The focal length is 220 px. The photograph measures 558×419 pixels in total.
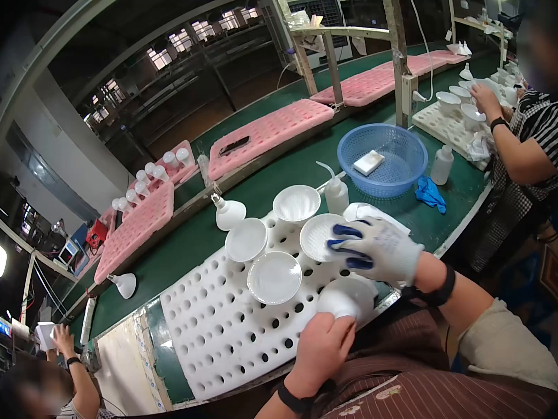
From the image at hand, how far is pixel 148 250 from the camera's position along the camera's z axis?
749mm

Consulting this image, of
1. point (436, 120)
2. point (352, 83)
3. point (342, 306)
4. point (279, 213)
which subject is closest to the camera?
point (342, 306)

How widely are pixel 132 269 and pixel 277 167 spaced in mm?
750

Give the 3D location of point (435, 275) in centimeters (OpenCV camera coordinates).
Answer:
(22.7, 9.4, 24.0)

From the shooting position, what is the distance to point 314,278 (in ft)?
1.586

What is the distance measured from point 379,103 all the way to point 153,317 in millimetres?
1341

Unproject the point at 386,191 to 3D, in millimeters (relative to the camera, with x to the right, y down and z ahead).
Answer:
(302, -53, 550)

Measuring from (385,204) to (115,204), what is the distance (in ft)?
4.142

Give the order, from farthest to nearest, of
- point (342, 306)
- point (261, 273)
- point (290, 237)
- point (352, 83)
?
1. point (352, 83)
2. point (290, 237)
3. point (261, 273)
4. point (342, 306)

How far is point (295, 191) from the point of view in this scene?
54.2 centimetres

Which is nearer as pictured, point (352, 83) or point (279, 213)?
point (279, 213)

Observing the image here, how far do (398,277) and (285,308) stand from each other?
284 mm

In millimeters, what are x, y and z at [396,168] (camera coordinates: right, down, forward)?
(389, -139, 626)

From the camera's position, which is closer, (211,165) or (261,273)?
(261,273)

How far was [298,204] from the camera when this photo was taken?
0.522 metres

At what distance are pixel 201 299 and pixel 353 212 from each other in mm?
482

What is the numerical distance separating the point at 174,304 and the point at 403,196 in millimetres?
770

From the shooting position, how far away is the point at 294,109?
909 millimetres

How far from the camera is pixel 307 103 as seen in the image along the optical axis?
0.903 m

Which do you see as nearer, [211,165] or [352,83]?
[211,165]

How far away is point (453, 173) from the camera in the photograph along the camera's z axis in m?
0.544

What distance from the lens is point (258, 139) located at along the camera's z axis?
80.0cm

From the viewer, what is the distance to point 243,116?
1.209 m
